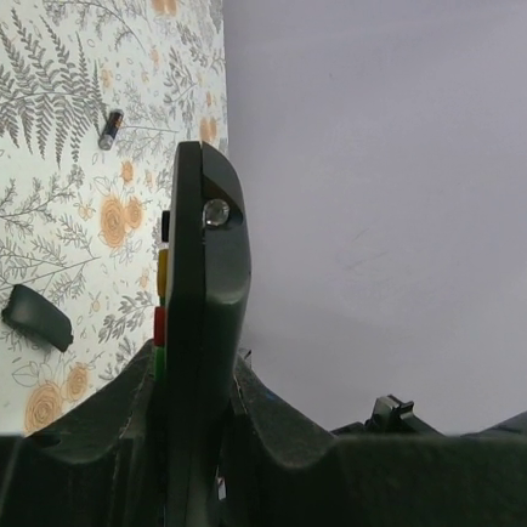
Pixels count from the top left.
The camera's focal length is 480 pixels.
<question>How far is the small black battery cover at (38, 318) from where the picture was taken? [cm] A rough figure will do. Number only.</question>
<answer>31</answer>
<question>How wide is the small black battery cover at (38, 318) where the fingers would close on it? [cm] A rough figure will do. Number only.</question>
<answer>3</answer>
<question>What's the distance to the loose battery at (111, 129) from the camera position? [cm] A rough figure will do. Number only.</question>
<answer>40</answer>
